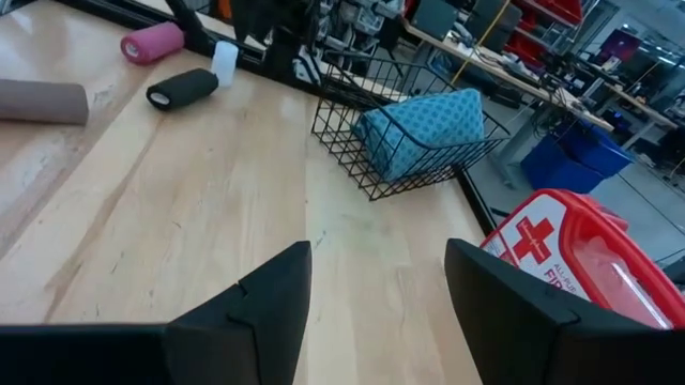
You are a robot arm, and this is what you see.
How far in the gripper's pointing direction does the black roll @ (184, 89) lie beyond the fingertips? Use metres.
0.376 m
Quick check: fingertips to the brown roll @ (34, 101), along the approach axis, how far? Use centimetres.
25.1 cm
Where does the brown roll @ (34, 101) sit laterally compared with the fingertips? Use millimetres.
315 mm to the left
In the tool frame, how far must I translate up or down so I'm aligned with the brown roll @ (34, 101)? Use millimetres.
23 mm up
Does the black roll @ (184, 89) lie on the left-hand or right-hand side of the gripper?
left
